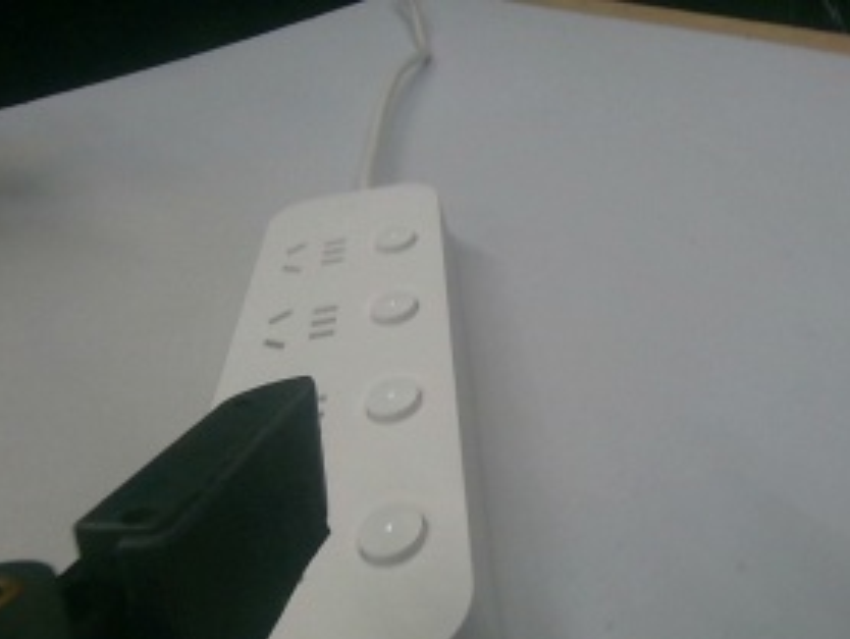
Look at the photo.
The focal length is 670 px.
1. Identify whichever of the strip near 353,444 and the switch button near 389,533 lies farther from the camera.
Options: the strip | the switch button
the strip
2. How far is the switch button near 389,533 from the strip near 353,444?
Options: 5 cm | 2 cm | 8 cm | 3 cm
3 cm
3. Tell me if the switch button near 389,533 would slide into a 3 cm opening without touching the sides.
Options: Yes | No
Yes
